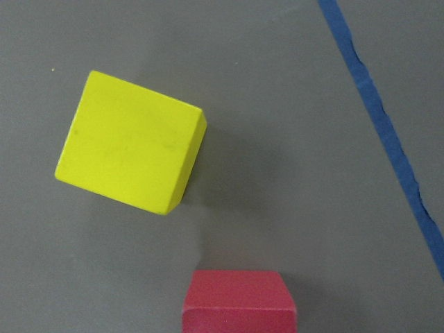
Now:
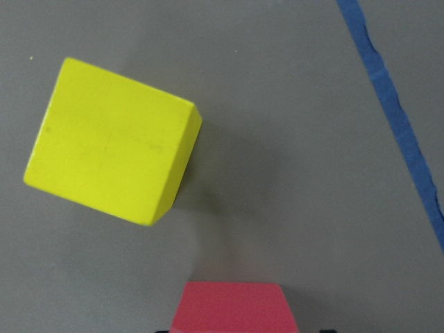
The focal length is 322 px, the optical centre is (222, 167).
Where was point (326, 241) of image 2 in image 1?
[319, 233]
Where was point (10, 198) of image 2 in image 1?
[34, 195]
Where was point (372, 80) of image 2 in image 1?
[359, 88]
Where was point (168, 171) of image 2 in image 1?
[180, 167]
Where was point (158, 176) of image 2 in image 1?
[171, 172]
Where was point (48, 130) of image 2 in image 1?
[76, 133]
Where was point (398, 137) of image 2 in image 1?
[383, 139]
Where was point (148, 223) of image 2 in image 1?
[164, 213]
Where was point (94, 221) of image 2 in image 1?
[110, 216]
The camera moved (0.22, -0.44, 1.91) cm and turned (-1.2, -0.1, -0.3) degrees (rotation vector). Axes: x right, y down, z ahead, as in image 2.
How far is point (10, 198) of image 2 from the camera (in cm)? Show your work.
In image 1: (34, 195)
Lens distortion: small
Without the rotation = (34, 195) rotated by (1.2, 0.1, 0.3) degrees = (35, 187)
Parallax in x = 35 − 10 = 25 px
Pixels from centre = 35 − 222 = -187 px
Depth = (focal length × move right − pixels from centre × move ahead) ÷ parallax = (322 × 0.22 − (-187) × 1.91) ÷ 25 = (70.84 − (-357.17)) ÷ 25 = 428.01 ÷ 25 = 17.1 cm
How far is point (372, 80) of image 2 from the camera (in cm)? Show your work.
In image 1: (359, 88)
Lens distortion: small
Without the rotation = (359, 88) rotated by (1.2, 0.1, 0.3) degrees = (361, 81)
Parallax in x = 361 − 372 = -11 px
Pixels from centre = 361 − 222 = 139 px
Depth = (focal length × move right − pixels from centre × move ahead) ÷ parallax = (322 × 0.22 − 139 × 1.91) ÷ (-11) = (70.84 − 265.49) ÷ (-11) = -194.65 ÷ (-11) = 17.7 cm
